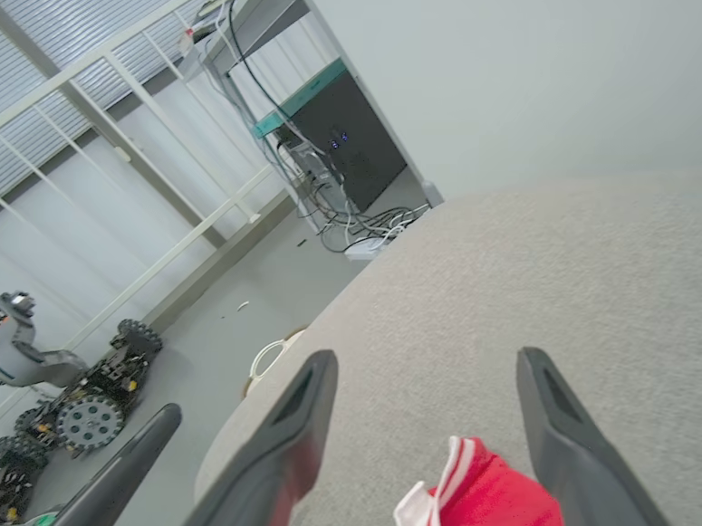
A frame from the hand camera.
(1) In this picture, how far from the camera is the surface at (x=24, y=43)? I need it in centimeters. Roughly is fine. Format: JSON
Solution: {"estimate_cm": 187}
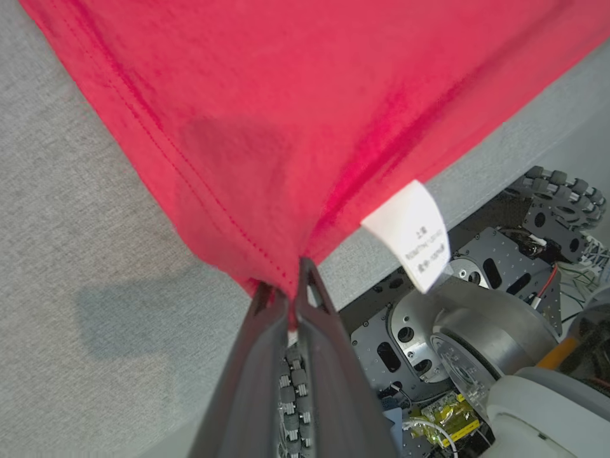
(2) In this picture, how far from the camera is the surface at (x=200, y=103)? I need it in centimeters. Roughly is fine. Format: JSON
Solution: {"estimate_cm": 14}
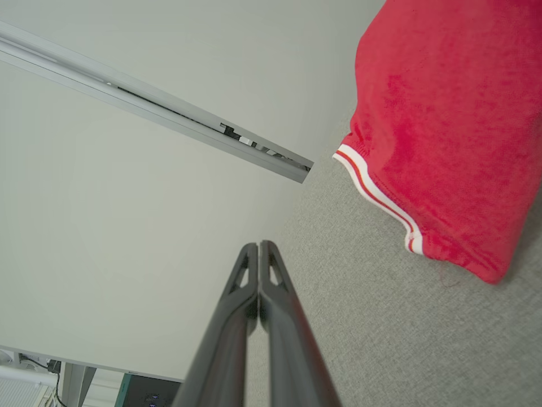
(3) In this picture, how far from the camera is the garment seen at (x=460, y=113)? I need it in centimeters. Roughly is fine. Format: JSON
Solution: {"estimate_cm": 15}
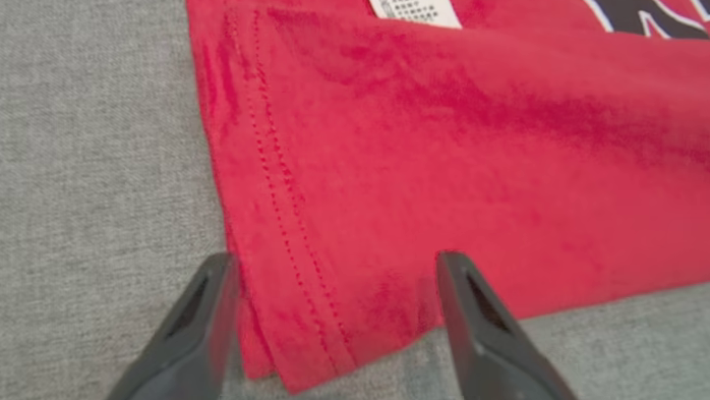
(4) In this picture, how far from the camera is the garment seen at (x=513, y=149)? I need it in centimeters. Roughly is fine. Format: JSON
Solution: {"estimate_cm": 15}
